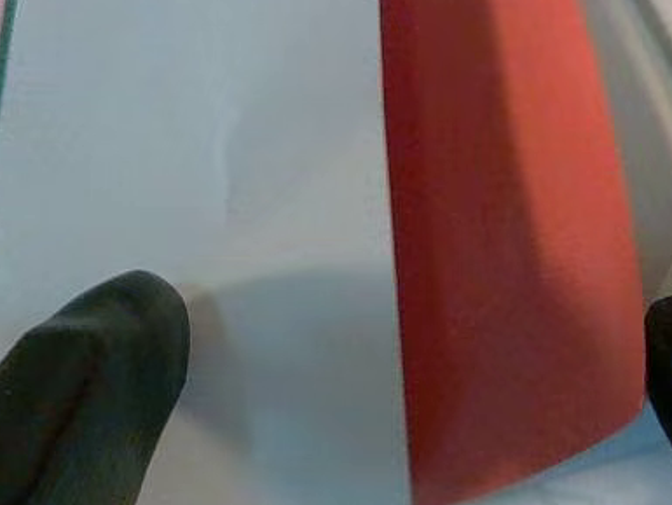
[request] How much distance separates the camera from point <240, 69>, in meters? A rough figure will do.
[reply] 0.11
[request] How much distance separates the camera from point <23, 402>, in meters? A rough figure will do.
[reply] 0.07
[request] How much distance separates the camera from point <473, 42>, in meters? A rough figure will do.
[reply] 0.11
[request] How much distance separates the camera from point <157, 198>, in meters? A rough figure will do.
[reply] 0.11
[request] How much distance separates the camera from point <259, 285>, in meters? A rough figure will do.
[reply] 0.10
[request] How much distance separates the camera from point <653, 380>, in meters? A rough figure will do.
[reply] 0.09
